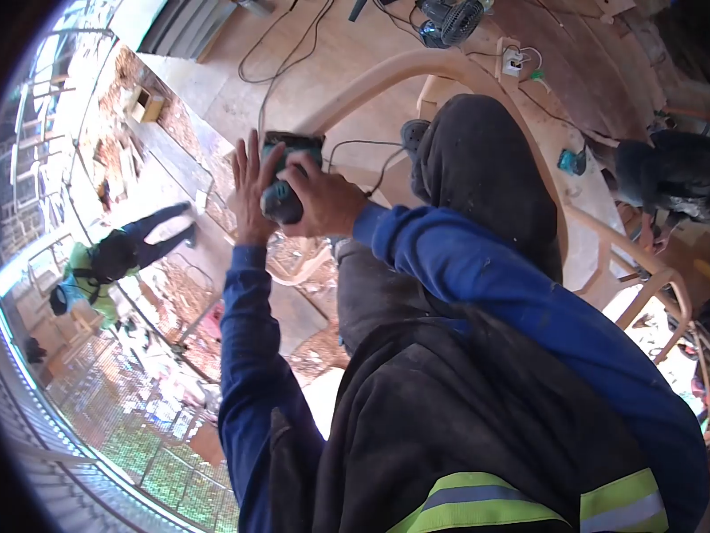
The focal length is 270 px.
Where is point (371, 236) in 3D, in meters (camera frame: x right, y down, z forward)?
(0.021, -0.040, 0.360)

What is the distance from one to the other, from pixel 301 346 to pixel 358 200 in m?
2.44

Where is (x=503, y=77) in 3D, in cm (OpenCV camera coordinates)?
(53.3, -73.1, 73.5)

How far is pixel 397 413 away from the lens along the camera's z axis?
205 millimetres

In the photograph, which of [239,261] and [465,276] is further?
[239,261]

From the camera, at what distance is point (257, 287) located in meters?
0.38

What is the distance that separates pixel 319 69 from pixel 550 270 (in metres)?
1.07

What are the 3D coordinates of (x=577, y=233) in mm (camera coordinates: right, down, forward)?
(1158, -184, 1074)

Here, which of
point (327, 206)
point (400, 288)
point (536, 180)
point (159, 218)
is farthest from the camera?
point (159, 218)

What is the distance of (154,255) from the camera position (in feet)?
5.97

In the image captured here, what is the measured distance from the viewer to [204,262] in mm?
2203

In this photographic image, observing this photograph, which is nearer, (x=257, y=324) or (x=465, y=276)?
(x=465, y=276)

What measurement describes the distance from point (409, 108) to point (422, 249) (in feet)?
3.03

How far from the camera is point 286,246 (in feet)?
7.04

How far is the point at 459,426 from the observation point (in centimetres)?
16.1

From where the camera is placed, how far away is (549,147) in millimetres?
870

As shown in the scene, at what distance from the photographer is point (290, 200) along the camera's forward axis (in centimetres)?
35.7

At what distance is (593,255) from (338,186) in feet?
4.75

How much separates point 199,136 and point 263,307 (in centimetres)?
211.8

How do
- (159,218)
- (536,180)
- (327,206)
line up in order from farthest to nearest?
(159,218), (327,206), (536,180)

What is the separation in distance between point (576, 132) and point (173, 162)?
2832 millimetres

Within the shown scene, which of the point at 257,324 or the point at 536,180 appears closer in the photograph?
the point at 536,180

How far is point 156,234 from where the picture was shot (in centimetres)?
222.1
